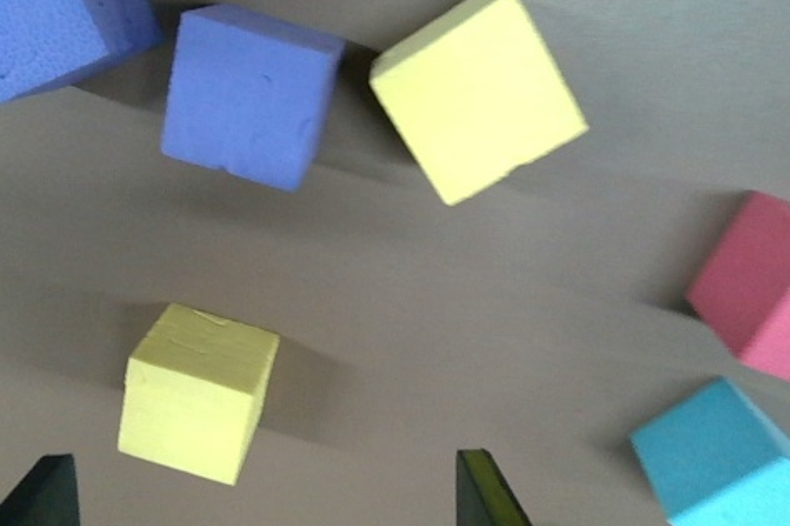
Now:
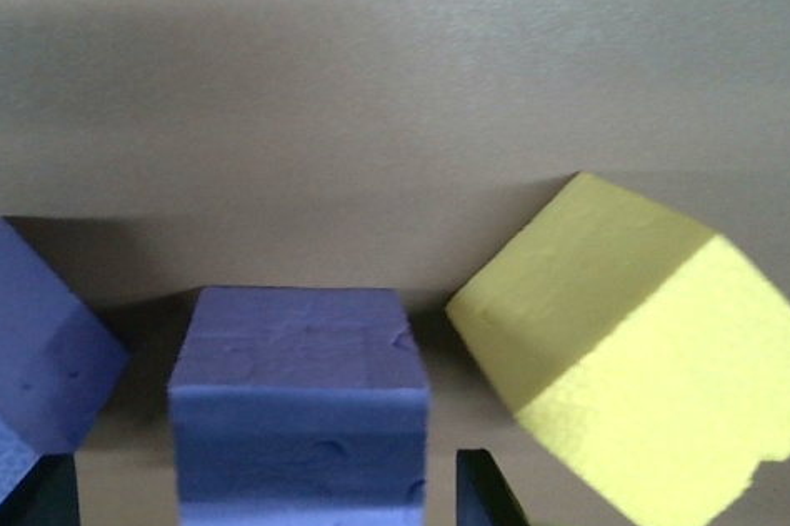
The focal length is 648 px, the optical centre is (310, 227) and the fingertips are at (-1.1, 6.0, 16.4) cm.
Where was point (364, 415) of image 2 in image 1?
[288, 62]
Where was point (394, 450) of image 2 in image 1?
[300, 93]
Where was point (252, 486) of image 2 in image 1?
[213, 93]
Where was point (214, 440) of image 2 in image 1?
[198, 55]
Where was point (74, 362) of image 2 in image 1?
[130, 15]
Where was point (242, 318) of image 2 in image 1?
[239, 15]
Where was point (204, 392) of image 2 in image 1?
[200, 21]
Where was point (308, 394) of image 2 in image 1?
[259, 40]
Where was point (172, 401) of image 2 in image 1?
[180, 25]
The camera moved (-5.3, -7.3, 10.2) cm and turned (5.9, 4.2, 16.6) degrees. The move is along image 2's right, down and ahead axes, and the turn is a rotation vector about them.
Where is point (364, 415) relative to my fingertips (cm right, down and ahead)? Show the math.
Match in image 1: (288, 62)
Lens distortion: small
With the camera's turn undone = (288, 62) rotated by (-5.9, -4.2, -16.6) degrees = (205, 149)
Parallax in y = 149 − 415 = -266 px
Pixels from centre = 149 − 227 = -78 px
Depth = (focal length × move down − pixels from centre × move ahead) / parallax = (648 × (-7.3) − (-78) × 10.2) / (-266) = (-4730.4 − (-795.6)) / (-266) = -3934.8 / (-266) = 14.8 cm
Right of the camera = (x − centre x) × depth / focal length = (364 − 310) × 14.8 / 648 = 1.2 cm
Down from the camera = (y − centre y) × depth / focal length = (415 − 227) × 14.8 / 648 = 4.3 cm
From the fingertips = (right, down, depth) − fingertips = (1.2, 4.3, 14.8) − (-1.1, 6.0, 16.4) = (2.3, -1.7, -1.6) cm
Would the fingertips close on that exact spot? maybe
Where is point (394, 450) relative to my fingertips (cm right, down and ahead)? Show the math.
Match in image 1: (300, 93)
Lens distortion: small
With the camera's turn undone = (300, 93) rotated by (-5.9, -4.2, -16.6) degrees = (225, 175)
Parallax in y = 175 − 450 = -275 px
Pixels from centre = 175 − 227 = -52 px
Depth = (focal length × move down − pixels from centre × move ahead) / parallax = (648 × (-7.3) − (-52) × 10.2) / (-275) = (-4730.4 − (-530.4)) / (-275) = -4200 / (-275) = 15.3 cm
Right of the camera = (x − centre x) × depth / focal length = (394 − 310) × 15.3 / 648 = 2.0 cm
Down from the camera = (y − centre y) × depth / focal length = (450 − 227) × 15.3 / 648 = 5.3 cm
From the fingertips = (right, down, depth) − fingertips = (2.0, 5.3, 15.3) − (-1.1, 6.0, 16.4) = (3.1, -0.7, -1.1) cm
Would the fingertips close on that exact spot? maybe
